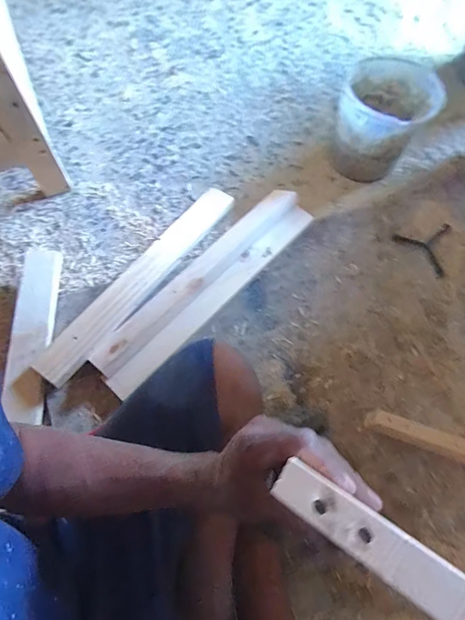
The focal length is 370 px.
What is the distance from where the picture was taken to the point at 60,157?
3.003 ft

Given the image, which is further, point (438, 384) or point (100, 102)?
point (100, 102)

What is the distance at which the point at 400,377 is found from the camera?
0.709 metres

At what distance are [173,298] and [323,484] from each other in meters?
0.544

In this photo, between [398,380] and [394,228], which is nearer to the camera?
[398,380]

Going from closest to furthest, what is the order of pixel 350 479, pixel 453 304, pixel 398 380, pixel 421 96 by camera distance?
pixel 350 479 → pixel 398 380 → pixel 453 304 → pixel 421 96

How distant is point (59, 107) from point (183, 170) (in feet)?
1.355

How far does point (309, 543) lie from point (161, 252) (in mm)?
602

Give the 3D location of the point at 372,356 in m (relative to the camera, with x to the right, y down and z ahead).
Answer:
(0.272, 0.093, 0.727)

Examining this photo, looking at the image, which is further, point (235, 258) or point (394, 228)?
point (394, 228)

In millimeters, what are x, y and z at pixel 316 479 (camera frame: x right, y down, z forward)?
(52, 106, 225)

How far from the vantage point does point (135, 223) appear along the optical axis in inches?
33.79

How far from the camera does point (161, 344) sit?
0.706m

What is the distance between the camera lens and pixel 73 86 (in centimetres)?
103.7

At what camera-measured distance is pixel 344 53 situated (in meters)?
1.131

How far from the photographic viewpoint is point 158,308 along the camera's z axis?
714 millimetres

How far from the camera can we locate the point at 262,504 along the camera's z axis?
29.0 centimetres

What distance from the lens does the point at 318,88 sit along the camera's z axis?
107.4cm

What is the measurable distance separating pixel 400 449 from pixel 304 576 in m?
0.270

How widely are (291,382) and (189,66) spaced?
948mm

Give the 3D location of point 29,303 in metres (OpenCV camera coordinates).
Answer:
(-0.543, -0.014, 0.964)

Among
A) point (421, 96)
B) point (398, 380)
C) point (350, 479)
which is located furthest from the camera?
point (421, 96)

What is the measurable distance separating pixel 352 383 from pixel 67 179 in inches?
30.57
